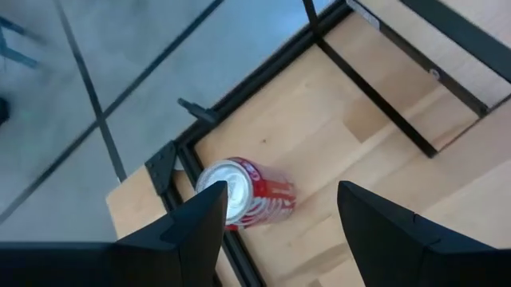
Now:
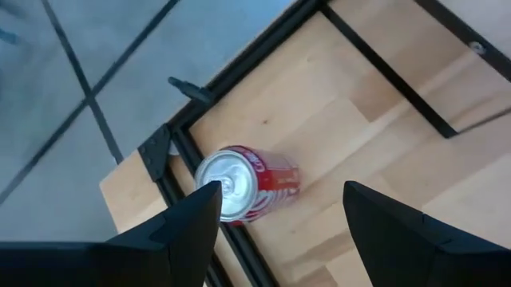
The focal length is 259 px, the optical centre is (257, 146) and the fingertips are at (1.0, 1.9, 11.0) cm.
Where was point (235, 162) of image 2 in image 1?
[233, 171]
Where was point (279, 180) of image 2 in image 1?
[273, 190]
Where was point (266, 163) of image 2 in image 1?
[261, 173]
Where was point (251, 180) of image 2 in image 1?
[248, 187]
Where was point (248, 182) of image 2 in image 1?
[245, 189]
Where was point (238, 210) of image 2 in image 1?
[234, 214]
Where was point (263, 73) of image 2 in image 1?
[265, 97]
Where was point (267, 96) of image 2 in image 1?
[267, 118]
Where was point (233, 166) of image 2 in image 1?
[232, 174]
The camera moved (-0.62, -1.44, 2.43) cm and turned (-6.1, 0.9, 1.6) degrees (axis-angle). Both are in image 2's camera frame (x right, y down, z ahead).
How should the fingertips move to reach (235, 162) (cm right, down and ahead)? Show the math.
Match in image 1: (233, 171)
Lens distortion: small
Without the rotation = (233, 171) rotated by (6.1, -0.9, -1.6) degrees = (229, 144)
Parallax in y = 144 - 162 = -18 px
Pixels from centre = 144 - 146 = -2 px
Depth = (focal length · move down - pixels from centre · move ahead) / parallax = (259 · (-1.44) - (-2) · 2.43) / (-18) = (-372.96 - (-4.86)) / (-18) = -368.1 / (-18) = 20.5 cm
Right of the camera = (x - centre x) · depth / focal length = (235 - 257) · 20.5 / 259 = -1.7 cm
Down from the camera = (y - centre y) · depth / focal length = (162 - 146) · 20.5 / 259 = 1.3 cm
From the fingertips = (right, down, depth) - fingertips = (-1.7, 1.3, 20.5) - (1.0, 1.9, 11.0) = (-2.7, -0.6, 9.5) cm
Is that point where the fingertips would close? no
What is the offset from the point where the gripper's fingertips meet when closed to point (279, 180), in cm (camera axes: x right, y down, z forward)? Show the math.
Match in image 1: (273, 190)
Lens distortion: small
Without the rotation = (273, 190) rotated by (6.1, -0.9, -1.6) degrees = (270, 162)
Parallax in y = 162 - 180 = -18 px
Pixels from centre = 162 - 146 = 16 px
Depth = (focal length · move down - pixels from centre · move ahead) / parallax = (259 · (-1.44) - 16 · 2.43) / (-18) = (-372.96 - 38.88) / (-18) = -411.84 / (-18) = 22.9 cm
Right of the camera = (x - centre x) · depth / focal length = (279 - 257) · 22.9 / 259 = 1.9 cm
Down from the camera = (y - centre y) · depth / focal length = (180 - 146) · 22.9 / 259 = 3.0 cm
From the fingertips = (right, down, depth) - fingertips = (1.9, 3.0, 22.9) - (1.0, 1.9, 11.0) = (0.9, 1.1, 11.9) cm
Is that point where the fingertips would close? no
